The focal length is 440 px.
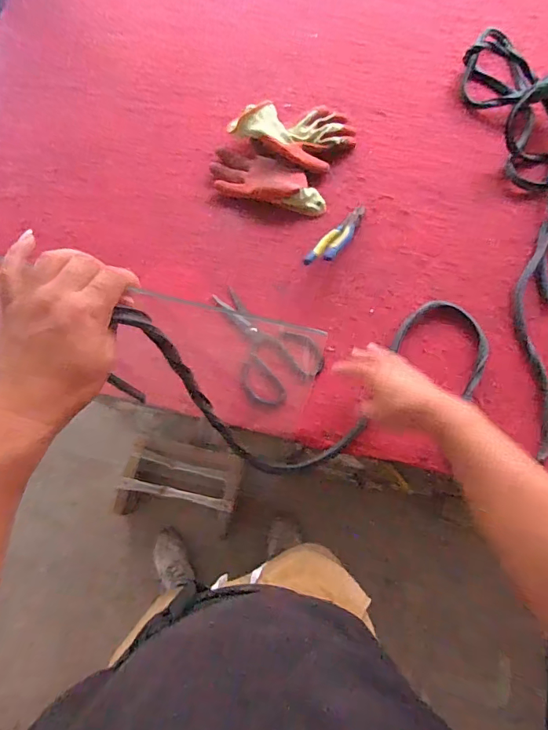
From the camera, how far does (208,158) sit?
2.824ft

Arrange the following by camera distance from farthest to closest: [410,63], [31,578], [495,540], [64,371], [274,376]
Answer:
[31,578]
[410,63]
[274,376]
[495,540]
[64,371]

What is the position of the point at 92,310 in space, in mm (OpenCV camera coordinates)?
(-153, -46, 371)

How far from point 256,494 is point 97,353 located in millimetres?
1177

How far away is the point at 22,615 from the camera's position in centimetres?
137.6

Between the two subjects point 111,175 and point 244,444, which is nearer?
point 244,444

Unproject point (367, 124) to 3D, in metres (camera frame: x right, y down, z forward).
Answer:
(0.184, -0.477, 0.872)

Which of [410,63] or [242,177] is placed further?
[410,63]

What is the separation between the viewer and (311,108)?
0.886 m

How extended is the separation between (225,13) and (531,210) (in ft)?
2.530

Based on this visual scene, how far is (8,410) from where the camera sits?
1.117ft

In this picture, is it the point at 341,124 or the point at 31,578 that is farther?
the point at 31,578

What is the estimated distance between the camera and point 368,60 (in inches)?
36.67

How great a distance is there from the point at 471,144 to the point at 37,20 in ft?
3.087

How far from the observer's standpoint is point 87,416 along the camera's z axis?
1478 millimetres

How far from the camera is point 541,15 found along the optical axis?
3.110ft

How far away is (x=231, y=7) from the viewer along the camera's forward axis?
971mm

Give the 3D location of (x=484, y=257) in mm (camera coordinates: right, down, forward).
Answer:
(382, -194, 797)

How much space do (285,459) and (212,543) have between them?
2.653 ft

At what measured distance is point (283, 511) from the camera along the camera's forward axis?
4.798 feet

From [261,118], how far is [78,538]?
1.382 metres

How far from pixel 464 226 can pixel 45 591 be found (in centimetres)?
158.7

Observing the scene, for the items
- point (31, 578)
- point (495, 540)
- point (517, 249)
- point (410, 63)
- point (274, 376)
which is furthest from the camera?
point (31, 578)
